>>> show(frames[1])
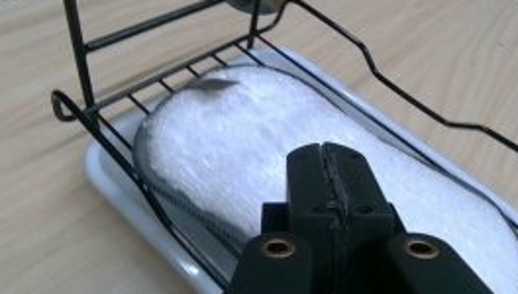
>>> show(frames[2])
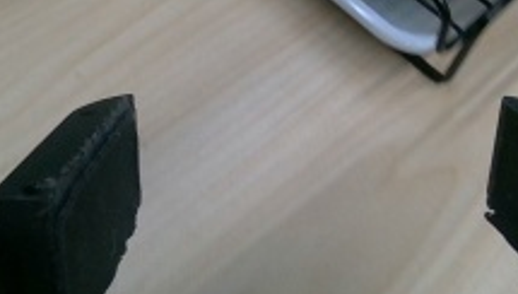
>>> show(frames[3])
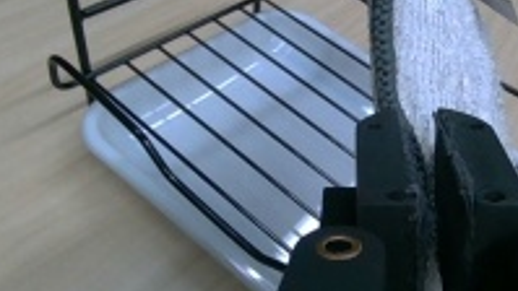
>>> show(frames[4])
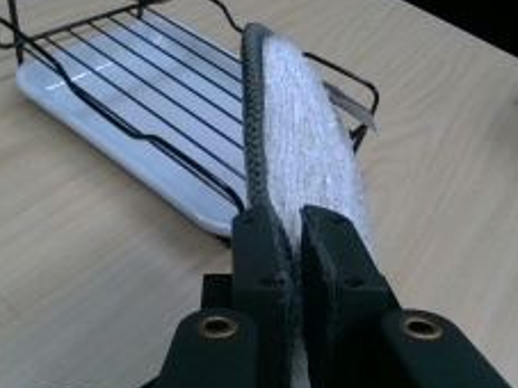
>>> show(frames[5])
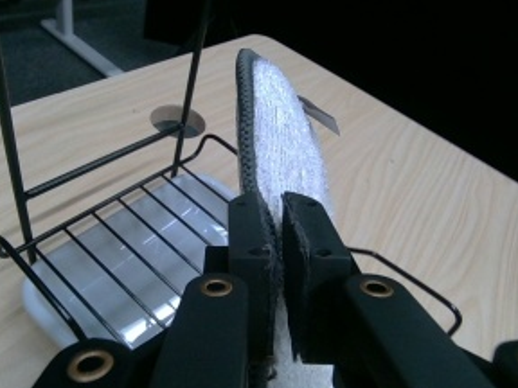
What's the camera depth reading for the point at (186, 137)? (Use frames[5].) 33.6 cm.
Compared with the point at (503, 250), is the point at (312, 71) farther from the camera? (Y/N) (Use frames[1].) Y.
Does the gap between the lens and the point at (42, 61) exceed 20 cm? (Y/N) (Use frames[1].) Y.
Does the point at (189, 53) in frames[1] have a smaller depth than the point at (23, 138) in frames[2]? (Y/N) N.
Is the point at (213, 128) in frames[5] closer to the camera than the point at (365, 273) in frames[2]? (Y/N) N.
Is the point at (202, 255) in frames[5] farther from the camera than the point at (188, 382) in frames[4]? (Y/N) Y.
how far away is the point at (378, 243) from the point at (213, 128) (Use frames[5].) 17.4 cm.
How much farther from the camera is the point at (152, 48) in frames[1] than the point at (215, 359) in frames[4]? 21.4 cm.
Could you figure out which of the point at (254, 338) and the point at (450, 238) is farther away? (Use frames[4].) The point at (450, 238).
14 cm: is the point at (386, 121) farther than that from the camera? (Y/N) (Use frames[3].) N.
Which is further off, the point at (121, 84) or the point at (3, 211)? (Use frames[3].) The point at (121, 84).
